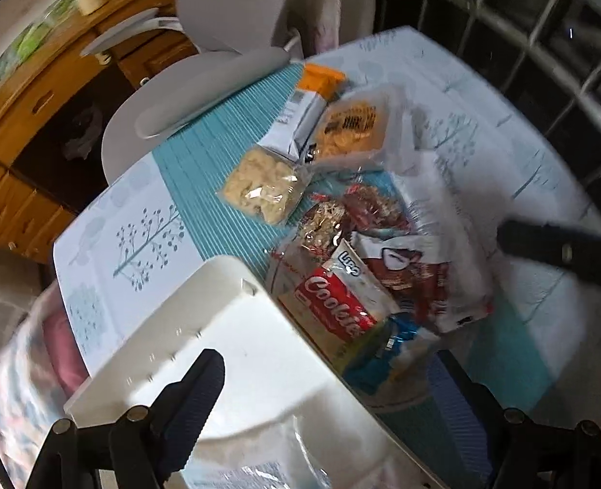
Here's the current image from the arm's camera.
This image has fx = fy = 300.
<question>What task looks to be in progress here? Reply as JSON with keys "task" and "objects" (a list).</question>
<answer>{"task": "moving packaged snacks between the table and a white bin", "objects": ["packaged snacks", "white bin"]}</answer>
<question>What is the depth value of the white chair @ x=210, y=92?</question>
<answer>334 mm</answer>
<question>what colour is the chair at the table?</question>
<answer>grey</answer>
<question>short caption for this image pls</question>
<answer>Packaged snacks beside a white bin on a table</answer>
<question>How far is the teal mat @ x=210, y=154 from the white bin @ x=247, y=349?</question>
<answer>221 mm</answer>
